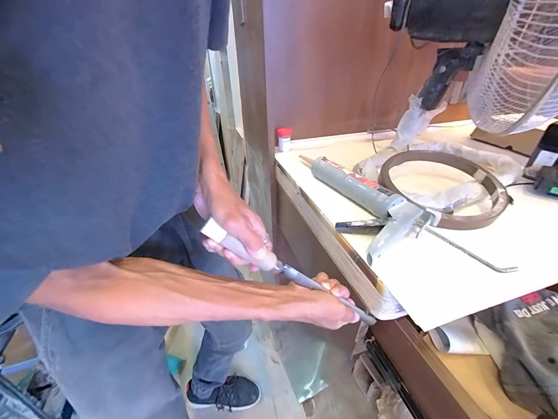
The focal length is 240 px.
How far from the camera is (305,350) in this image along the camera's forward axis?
0.993 m

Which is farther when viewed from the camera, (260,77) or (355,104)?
(355,104)

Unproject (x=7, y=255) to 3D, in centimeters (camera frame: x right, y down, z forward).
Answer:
(-18.2, 3.1, 16.3)

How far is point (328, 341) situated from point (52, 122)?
1.122 meters

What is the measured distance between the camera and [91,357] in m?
0.336

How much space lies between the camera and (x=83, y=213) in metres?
0.181

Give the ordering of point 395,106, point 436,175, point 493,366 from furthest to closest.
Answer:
point 395,106
point 436,175
point 493,366

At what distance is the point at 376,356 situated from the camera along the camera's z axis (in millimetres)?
424

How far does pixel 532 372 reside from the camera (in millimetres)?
329

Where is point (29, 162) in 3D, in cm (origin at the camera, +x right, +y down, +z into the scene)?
(-14.3, -2.7, 13.9)

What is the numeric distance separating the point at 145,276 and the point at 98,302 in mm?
48

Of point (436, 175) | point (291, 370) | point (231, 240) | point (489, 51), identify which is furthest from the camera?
point (291, 370)

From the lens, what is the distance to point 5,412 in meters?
0.357

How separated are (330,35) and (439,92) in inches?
15.93

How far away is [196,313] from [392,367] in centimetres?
32.7

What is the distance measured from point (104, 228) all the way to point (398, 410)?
854mm

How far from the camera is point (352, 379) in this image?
0.926 m

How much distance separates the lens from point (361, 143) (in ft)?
2.794

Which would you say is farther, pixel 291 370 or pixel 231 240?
pixel 291 370

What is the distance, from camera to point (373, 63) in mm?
739

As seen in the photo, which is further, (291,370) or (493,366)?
(291,370)

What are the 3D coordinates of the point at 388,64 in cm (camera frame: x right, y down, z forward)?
(33.6, -44.3, 74.7)
